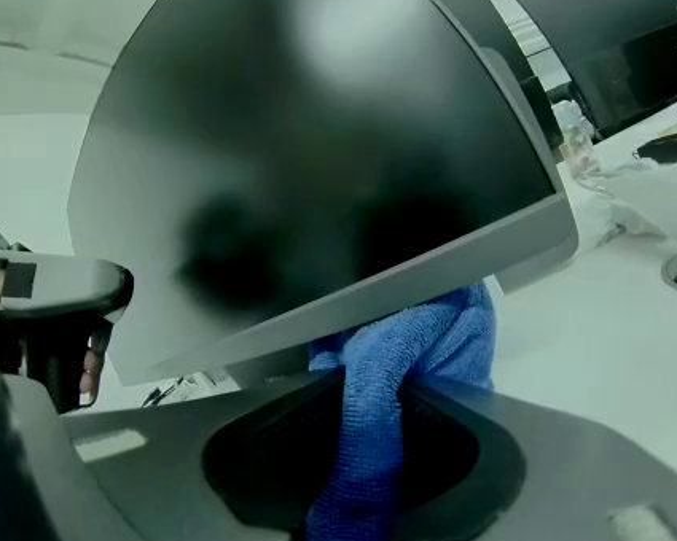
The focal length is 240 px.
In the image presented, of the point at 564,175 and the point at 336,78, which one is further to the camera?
the point at 564,175

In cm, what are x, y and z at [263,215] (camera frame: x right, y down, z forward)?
(-3.6, -2.6, 11.3)

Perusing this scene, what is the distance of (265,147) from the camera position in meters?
0.101

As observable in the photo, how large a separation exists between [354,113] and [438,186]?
0.044 meters

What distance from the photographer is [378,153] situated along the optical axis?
8.5cm

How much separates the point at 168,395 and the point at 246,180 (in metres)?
0.629

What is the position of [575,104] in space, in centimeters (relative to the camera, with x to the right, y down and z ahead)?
(51.4, -36.8, 30.5)

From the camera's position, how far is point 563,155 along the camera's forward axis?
1.267 ft

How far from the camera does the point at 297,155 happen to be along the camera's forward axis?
9.7 cm

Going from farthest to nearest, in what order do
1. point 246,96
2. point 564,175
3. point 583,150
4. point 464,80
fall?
point 564,175 > point 583,150 > point 246,96 > point 464,80

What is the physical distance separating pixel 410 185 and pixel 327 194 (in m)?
0.035

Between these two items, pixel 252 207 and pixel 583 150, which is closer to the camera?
pixel 252 207

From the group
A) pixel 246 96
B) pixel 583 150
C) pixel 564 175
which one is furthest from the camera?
pixel 564 175

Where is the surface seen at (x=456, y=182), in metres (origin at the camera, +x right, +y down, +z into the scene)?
(0.043, -0.033, 0.079)

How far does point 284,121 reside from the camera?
9.3 cm

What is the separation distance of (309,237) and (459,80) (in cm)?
8.9

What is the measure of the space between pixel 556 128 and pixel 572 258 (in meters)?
0.289

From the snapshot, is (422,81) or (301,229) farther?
(301,229)

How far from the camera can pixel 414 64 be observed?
0.067 meters

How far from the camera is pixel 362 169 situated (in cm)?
8.9

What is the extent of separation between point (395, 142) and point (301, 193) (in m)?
0.045

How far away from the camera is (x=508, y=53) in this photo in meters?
0.267

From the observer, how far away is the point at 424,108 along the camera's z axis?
2.87 inches
